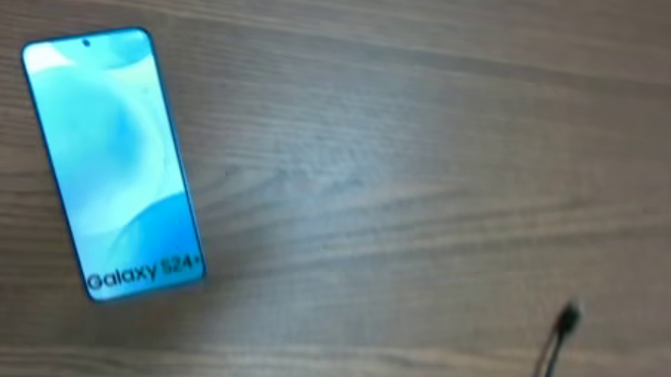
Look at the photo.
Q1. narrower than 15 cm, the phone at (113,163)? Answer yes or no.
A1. Yes.

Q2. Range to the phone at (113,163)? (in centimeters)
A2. About 29.1 cm from the camera.

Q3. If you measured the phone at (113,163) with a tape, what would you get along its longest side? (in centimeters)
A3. Maybe 15.6 cm.

